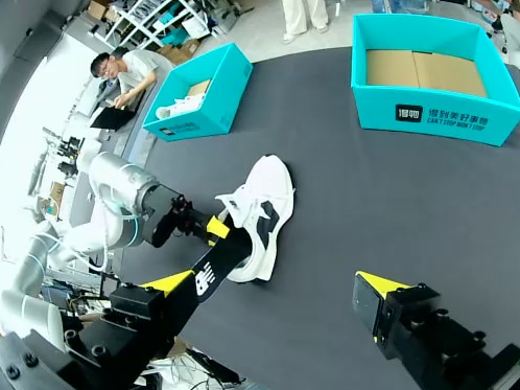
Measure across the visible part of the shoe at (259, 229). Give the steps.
Actual size ≈ 25.4 cm
Endpoints: (251, 169), (267, 280)
Size in pixels = √((267 − 251)² + (280 − 169)²) = 112 px
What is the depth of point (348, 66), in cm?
53.3
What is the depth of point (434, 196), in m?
0.356
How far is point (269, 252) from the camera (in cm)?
45.6
